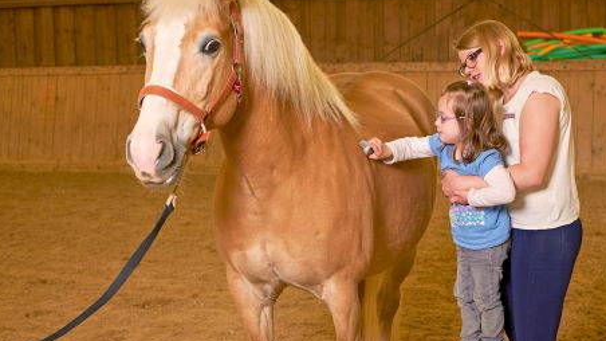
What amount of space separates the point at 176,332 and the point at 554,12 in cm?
820

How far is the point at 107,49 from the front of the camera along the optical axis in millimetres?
12162

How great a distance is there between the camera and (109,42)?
478 inches

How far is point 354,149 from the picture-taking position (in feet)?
8.11

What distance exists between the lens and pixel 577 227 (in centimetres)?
224

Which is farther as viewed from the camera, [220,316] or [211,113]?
[220,316]

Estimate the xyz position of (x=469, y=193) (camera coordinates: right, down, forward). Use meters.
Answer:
(0.46, 0.06, 2.12)

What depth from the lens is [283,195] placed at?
7.36ft

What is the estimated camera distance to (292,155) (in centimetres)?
227

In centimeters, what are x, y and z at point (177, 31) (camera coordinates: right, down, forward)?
(-30, -34, 193)

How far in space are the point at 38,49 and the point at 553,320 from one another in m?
11.5

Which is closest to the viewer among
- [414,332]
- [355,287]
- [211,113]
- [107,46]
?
[211,113]

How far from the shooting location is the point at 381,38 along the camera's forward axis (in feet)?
36.7

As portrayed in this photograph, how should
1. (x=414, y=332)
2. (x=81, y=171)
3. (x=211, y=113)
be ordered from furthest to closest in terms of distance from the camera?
(x=81, y=171)
(x=414, y=332)
(x=211, y=113)

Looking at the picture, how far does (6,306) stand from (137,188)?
4013mm

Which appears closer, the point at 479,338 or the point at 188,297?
the point at 479,338

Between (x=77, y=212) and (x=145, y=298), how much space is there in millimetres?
2828

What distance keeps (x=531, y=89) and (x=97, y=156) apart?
8.35 metres

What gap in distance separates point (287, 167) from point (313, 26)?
9439 mm

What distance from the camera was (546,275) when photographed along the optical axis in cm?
222

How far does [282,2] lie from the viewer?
1160 cm

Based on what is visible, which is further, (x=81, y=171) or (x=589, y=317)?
(x=81, y=171)

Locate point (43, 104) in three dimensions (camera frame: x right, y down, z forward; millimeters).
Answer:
(-3316, -847, 10165)
